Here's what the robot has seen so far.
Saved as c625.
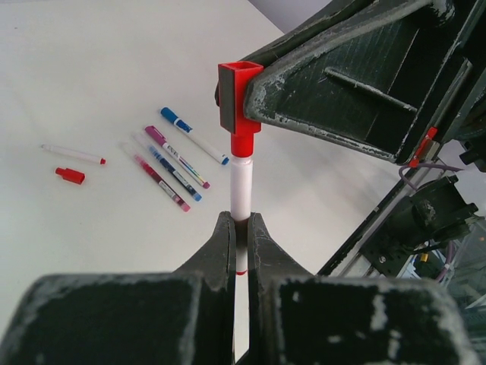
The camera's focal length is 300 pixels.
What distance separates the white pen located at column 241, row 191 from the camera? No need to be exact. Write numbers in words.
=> Twelve centimetres.
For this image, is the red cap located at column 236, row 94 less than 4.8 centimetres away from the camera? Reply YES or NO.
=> NO.
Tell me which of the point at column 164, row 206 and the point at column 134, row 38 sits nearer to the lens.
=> The point at column 164, row 206.
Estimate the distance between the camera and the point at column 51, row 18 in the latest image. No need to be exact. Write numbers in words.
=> Fifty-four centimetres.
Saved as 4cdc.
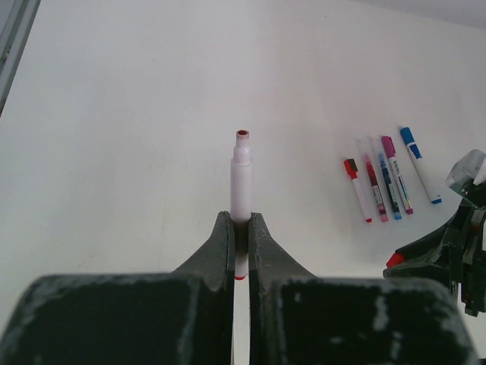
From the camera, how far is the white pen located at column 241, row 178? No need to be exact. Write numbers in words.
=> Twelve centimetres.
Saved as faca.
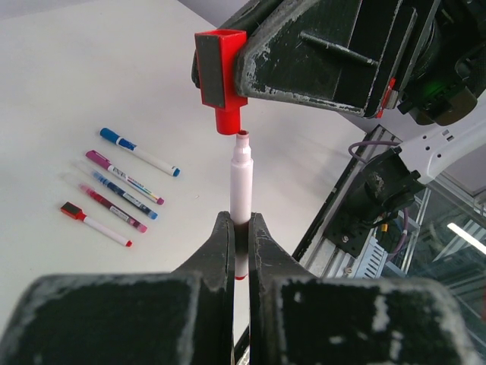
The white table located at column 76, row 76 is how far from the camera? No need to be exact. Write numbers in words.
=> Fifty-four centimetres.
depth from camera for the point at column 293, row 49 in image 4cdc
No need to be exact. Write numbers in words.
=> Fifty-five centimetres.
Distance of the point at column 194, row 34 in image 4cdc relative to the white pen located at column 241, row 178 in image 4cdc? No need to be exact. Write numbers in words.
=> Forty-eight centimetres.
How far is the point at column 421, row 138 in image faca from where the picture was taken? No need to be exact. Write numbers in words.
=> Forty-three centimetres.
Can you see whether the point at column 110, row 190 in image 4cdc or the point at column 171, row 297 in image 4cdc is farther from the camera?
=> The point at column 110, row 190 in image 4cdc.
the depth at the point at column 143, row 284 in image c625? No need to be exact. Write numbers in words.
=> Three centimetres.
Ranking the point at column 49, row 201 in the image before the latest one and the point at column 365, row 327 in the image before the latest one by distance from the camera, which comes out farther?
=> The point at column 49, row 201 in the image before the latest one.
